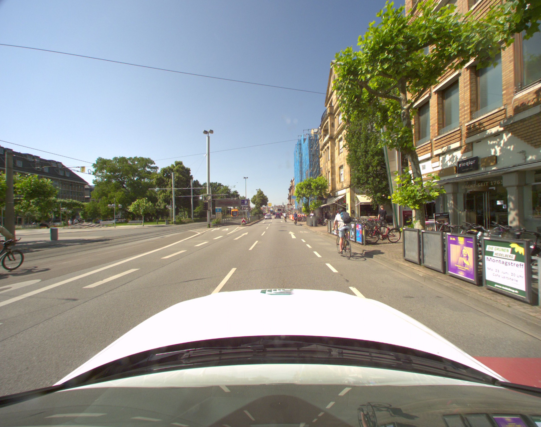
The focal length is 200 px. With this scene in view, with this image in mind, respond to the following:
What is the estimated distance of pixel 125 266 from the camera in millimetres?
6729

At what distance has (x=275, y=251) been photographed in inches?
325

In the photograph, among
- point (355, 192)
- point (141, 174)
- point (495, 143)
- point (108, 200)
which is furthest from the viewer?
point (141, 174)

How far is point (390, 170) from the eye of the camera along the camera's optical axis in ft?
44.1

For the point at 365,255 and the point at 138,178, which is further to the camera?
the point at 138,178

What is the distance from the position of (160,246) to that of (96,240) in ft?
31.7

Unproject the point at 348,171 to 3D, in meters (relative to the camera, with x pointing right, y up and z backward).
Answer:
(8.40, 4.59, -22.79)

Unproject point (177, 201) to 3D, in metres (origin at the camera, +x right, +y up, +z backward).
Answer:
(-23.15, 2.59, -48.61)

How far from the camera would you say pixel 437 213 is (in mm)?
9552

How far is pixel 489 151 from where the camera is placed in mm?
7929

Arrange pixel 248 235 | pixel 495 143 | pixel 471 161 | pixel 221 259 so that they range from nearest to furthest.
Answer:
1. pixel 221 259
2. pixel 495 143
3. pixel 471 161
4. pixel 248 235

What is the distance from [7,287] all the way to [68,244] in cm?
1258

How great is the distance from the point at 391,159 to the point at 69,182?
10401cm

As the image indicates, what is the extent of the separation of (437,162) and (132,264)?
47.2 ft

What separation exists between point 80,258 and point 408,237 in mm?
12831

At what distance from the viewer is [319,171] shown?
34687 millimetres

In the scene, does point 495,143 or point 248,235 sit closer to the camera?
point 495,143

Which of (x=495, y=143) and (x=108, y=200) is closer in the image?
(x=495, y=143)

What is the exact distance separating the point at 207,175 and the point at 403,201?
24088mm

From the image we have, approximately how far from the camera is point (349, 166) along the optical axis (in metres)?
22.6

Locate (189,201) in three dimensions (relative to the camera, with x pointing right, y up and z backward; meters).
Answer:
(-21.98, 2.67, -52.42)

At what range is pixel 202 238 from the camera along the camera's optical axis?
14436mm

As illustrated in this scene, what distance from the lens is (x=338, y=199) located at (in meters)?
27.9
